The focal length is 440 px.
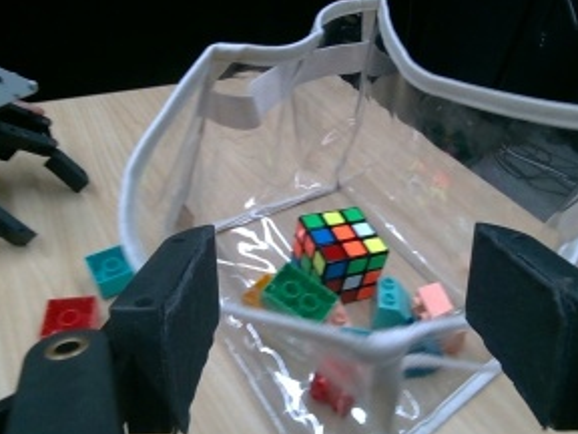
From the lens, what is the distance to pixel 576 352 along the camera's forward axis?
0.07 meters

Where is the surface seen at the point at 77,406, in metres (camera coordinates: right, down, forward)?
(-0.026, 0.023, 0.054)

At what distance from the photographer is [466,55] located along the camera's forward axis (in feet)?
4.95

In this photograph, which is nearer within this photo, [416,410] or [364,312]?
[416,410]

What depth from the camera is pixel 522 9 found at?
1.34m

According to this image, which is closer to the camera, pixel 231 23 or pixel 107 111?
pixel 107 111

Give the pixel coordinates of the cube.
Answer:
(340, 254)

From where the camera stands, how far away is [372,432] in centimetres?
28.6

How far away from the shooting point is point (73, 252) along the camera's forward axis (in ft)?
1.23

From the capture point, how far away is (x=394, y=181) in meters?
0.50

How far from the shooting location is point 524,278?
77 millimetres

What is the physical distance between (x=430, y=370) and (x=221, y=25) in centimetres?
118.7

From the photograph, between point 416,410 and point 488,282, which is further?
point 416,410

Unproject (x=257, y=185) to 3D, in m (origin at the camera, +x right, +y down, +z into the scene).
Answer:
(-0.033, -0.033, 0.470)

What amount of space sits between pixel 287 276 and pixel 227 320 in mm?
61

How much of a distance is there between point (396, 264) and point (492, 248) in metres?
0.33

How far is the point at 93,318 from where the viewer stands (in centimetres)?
30.7

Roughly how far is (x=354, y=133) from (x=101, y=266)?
256 mm
